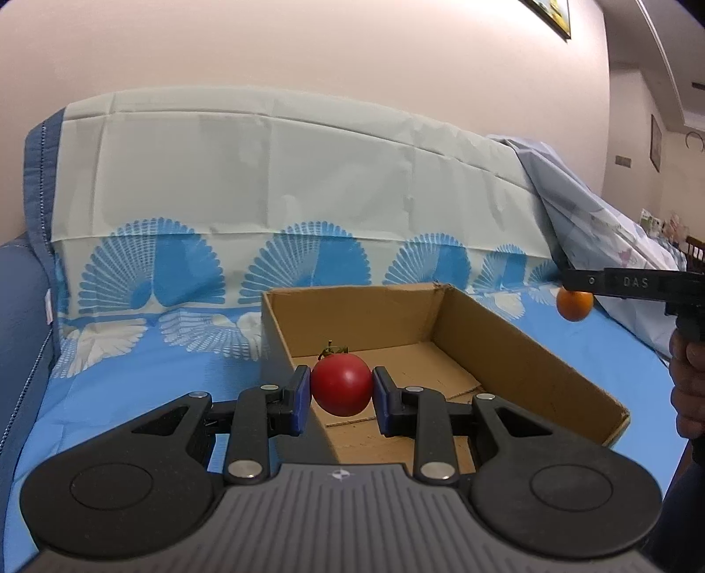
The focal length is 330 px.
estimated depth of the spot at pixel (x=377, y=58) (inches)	28
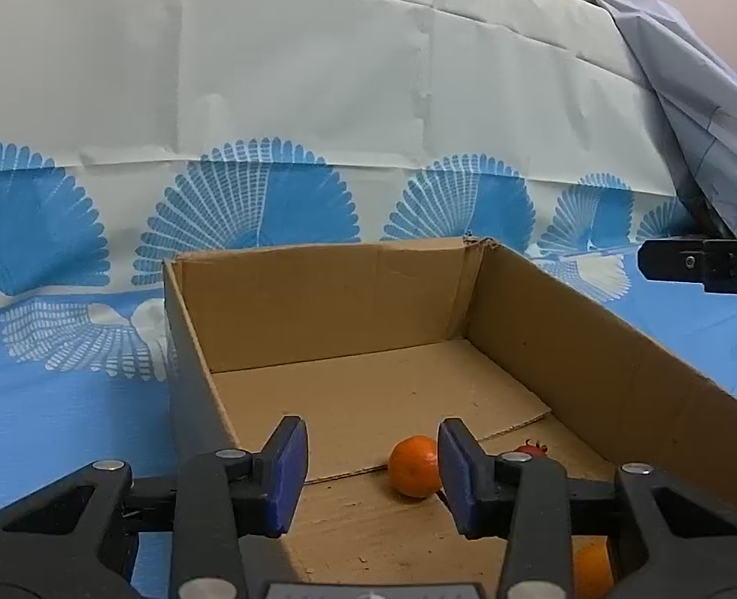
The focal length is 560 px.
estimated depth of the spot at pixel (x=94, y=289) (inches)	21
